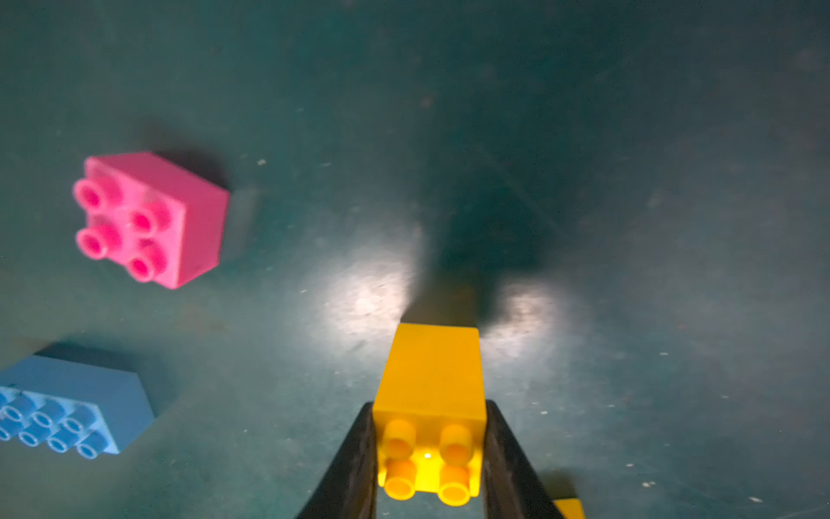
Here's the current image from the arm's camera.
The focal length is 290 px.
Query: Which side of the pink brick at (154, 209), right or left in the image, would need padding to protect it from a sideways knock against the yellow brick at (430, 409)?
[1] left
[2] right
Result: 2
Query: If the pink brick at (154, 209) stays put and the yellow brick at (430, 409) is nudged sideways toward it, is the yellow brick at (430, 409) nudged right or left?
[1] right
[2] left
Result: 2
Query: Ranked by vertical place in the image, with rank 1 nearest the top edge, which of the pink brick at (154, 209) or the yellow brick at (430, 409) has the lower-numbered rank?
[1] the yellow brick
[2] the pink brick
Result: 2
